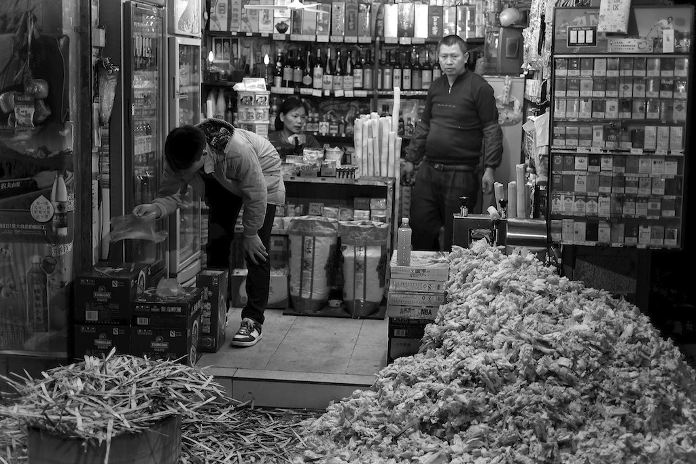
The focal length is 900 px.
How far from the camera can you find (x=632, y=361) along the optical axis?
4359mm

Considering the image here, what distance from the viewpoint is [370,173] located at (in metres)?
7.58

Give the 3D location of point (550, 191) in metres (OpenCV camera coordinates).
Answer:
(1.37, -0.28, 6.09)

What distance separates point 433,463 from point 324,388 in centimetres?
144

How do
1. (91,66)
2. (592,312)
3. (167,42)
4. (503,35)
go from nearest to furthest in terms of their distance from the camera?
1. (592,312)
2. (91,66)
3. (167,42)
4. (503,35)

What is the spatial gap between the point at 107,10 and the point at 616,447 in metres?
4.10

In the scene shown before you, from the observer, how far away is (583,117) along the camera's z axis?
5969mm

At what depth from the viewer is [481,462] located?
13.0 ft

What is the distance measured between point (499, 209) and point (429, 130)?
5.44ft

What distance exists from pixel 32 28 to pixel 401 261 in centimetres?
255

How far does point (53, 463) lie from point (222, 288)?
2566mm

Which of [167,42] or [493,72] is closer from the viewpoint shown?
[167,42]

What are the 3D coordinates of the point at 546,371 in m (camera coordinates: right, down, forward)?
(0.94, 0.66, 4.23)

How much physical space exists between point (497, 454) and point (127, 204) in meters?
3.28

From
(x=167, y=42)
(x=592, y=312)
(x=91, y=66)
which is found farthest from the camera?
(x=167, y=42)

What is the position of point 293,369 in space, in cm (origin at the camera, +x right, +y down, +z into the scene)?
(-34, 87, 564)

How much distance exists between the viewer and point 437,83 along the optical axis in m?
8.38

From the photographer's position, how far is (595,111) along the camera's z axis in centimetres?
594

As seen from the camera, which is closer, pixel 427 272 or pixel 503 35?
pixel 427 272

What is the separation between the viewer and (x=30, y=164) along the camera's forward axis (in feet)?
17.2

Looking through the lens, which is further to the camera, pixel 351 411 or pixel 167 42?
pixel 167 42

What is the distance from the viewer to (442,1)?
9258 mm

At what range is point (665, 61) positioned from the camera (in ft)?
19.1
